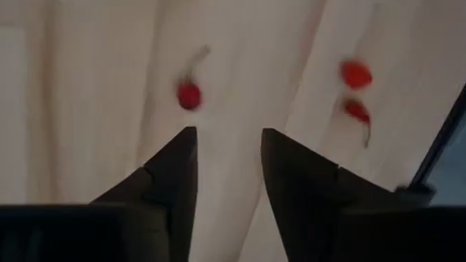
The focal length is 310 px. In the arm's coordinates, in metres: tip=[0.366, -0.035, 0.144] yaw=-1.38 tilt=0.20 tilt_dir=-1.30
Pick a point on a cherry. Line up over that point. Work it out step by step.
Cherry: pixel (190, 95)
Where the gripper would land: (176, 53)
Error right in the image ~ 0.010 m
Error up in the image ~ -0.033 m
Image right, in the arm's axes = (cos(yaw), sin(yaw)) = (cos(-1.38), sin(-1.38)) = (0.190, -0.982)
Image up, in the arm's axes = (-sin(yaw), cos(yaw)) = (0.982, 0.190)
Move = error right * image right + error up * image up = 0.010 * (0.190, -0.982) + (-0.033) * (0.982, 0.190) = (-0.031, -0.016) m
Target = tip + move = (0.366, -0.035) + (-0.031, -0.016) = (0.335, -0.051) m
Distance to move = sqrt((-0.031)**2 + (-0.016)**2) = 0.035 m
Lined up already (within 0.02 m)? 0.035 >= 0.02, so no
